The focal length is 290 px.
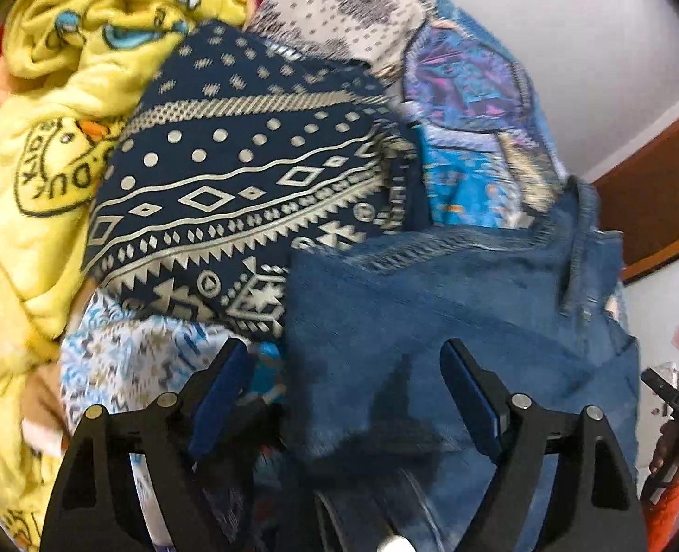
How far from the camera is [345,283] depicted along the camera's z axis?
14.6cm

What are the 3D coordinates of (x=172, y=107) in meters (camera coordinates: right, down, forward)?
(-0.097, -0.095, 0.122)

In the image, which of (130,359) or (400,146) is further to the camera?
(400,146)

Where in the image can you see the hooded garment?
(41,163)

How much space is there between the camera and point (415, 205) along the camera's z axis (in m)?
0.18

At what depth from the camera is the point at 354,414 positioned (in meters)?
0.13

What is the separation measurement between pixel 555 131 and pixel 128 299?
2138 mm

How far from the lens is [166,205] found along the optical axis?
0.375 ft

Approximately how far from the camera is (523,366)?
0.516 feet

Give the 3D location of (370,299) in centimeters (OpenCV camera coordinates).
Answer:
(1.6, 1.2, 14.8)

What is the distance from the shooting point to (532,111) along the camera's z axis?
1.219 ft

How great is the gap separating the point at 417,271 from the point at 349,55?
29.9 cm

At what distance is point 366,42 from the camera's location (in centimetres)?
28.1

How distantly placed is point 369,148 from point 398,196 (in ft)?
0.15

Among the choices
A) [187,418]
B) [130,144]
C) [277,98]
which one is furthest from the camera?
[277,98]

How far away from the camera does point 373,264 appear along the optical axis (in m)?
0.16

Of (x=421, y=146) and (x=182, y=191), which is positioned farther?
(x=421, y=146)

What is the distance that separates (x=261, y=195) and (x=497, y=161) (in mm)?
223

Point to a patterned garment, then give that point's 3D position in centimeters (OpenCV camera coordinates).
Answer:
(249,190), at (-4.9, -4.6, 14.5)
